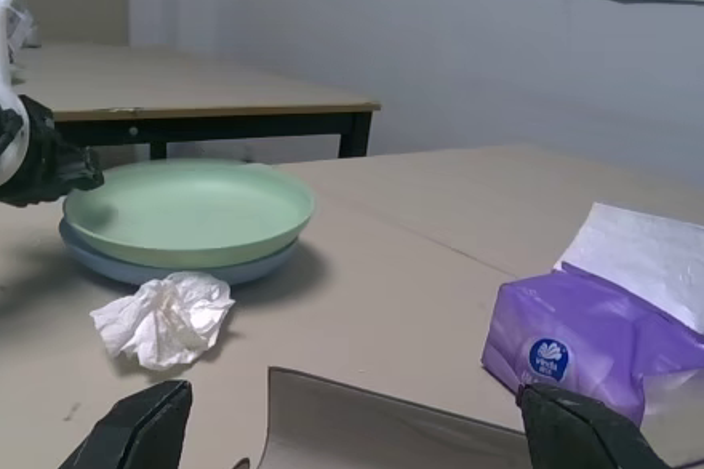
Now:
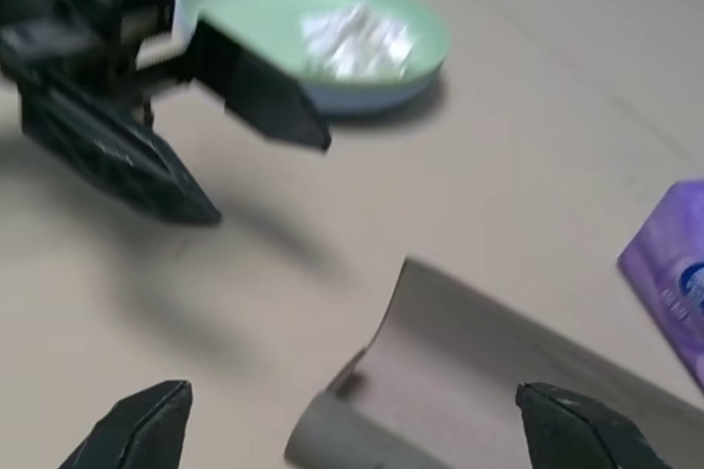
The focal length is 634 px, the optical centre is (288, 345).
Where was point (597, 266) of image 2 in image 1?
[464, 369]
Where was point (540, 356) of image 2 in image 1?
[410, 431]
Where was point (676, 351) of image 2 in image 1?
hidden
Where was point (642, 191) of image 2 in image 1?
[492, 309]
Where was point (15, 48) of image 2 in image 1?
moved
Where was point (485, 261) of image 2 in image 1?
[361, 380]
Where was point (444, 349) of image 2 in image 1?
[326, 449]
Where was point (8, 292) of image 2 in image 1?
out of view
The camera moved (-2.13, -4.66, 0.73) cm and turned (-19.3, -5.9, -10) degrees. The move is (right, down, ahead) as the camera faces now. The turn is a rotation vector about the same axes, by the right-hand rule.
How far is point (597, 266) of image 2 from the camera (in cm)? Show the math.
In image 1: (464, 369)
Lens distortion: small
Without the rotation = (464, 369) rotated by (19.3, 5.9, 10) degrees = (557, 187)
Parallax in y = 187 - 266 = -79 px
Pixels from centre = 187 - 345 = -158 px
Depth = (focal length * move down - pixels from centre * move ahead) / parallax = (634 * (-4.66) - (-158) * 0.73) / (-79) = (-2954.44 - (-115.34)) / (-79) = -2839.1 / (-79) = 35.9 cm
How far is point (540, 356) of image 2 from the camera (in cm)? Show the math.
In image 1: (410, 431)
Lens distortion: small
Without the rotation = (410, 431) rotated by (19.3, 5.9, 10) degrees = (482, 242)
Parallax in y = 242 - 356 = -114 px
Pixels from centre = 242 - 345 = -103 px
Depth = (focal length * move down - pixels from centre * move ahead) / parallax = (634 * (-4.66) - (-103) * 0.73) / (-114) = (-2954.44 - (-75.19)) / (-114) = -2879.25 / (-114) = 25.3 cm
